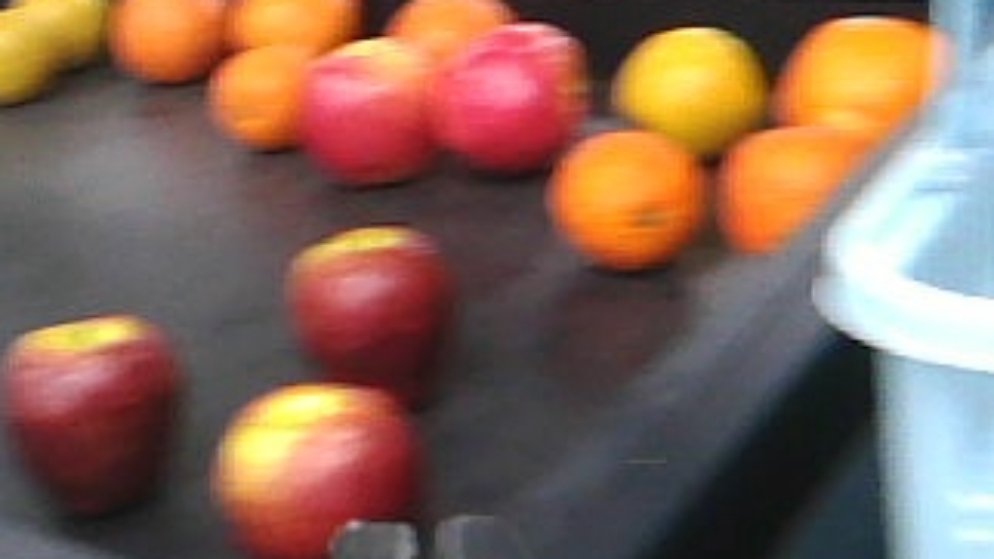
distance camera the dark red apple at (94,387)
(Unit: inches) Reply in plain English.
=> Seen from the camera, the dark red apple at (94,387) lies at a depth of 24.6 in.
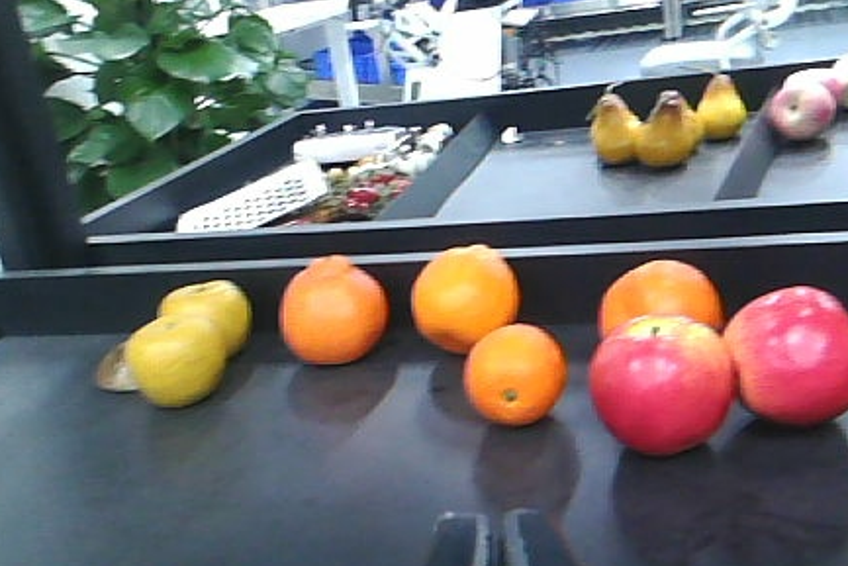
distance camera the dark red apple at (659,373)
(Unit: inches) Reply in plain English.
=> Seen from the camera, the dark red apple at (659,373) lies at a depth of 24.4 in.
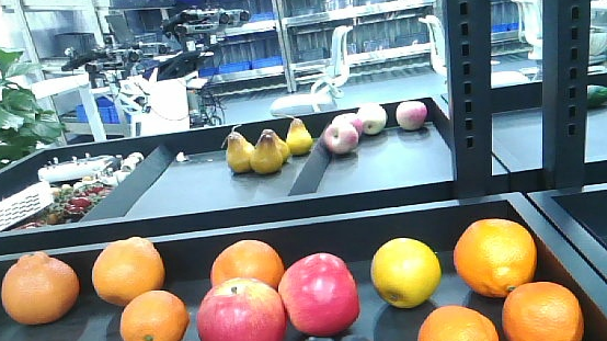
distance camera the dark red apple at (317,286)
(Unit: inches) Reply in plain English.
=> Seen from the camera, the dark red apple at (317,286) lies at a depth of 22.8 in.
